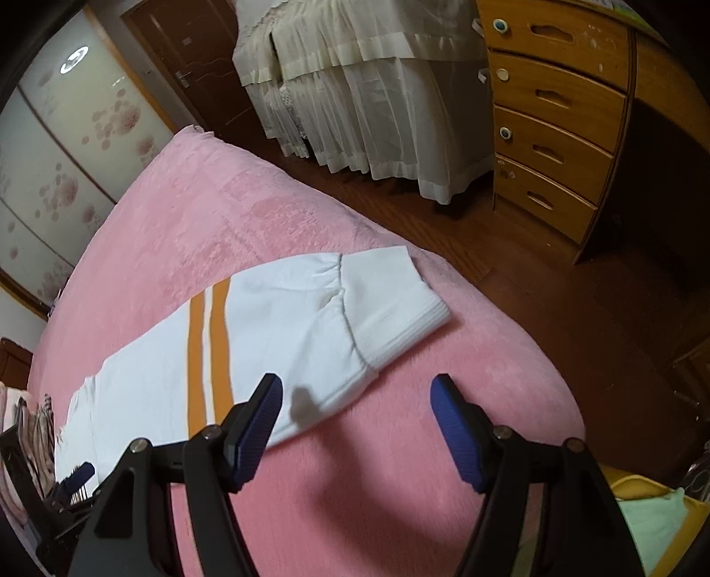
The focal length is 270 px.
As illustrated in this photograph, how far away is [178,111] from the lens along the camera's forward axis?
1.414 meters

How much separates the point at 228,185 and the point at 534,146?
650mm

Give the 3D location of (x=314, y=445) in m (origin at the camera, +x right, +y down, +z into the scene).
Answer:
(-0.021, 0.069, 0.123)

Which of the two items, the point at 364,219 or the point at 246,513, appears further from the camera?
the point at 364,219

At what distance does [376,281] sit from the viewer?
14.8 centimetres

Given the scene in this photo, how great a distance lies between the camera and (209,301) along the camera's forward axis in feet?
0.638

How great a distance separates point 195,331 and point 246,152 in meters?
0.332

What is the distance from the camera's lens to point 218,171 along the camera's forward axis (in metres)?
0.342

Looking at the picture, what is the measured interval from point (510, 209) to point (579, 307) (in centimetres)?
35.8

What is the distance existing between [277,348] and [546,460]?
13.8 cm

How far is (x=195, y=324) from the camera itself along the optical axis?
190 mm

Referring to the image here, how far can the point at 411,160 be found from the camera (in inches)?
29.59

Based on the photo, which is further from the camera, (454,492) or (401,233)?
(401,233)

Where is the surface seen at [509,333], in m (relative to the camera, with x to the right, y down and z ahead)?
(0.077, 0.013, 0.122)

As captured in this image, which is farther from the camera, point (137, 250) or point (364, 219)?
point (137, 250)

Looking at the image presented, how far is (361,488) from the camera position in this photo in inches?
4.20

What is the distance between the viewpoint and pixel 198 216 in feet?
0.955

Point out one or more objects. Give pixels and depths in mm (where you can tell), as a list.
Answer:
- cream lace-draped stand (355, 89)
- ribbed cuff (408, 311): 130 mm
- wood floor (577, 311): 535 mm
